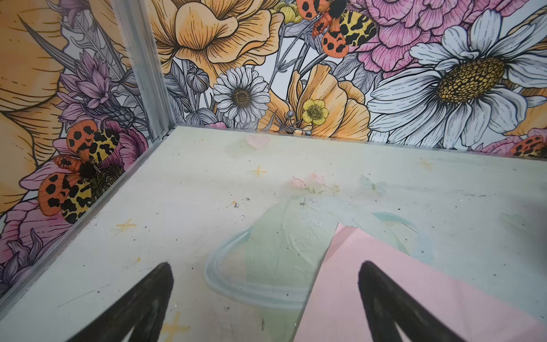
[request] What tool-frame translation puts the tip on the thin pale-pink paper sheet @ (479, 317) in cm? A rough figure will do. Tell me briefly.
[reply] Roughly 21 centimetres right, 12 centimetres down and 4 centimetres forward.
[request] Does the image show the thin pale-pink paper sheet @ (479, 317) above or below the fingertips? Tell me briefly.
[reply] In the image, the thin pale-pink paper sheet @ (479, 317) is below the fingertips.
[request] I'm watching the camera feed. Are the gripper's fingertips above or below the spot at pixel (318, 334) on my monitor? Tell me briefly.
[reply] In the picture, the gripper's fingertips are above the spot at pixel (318, 334).
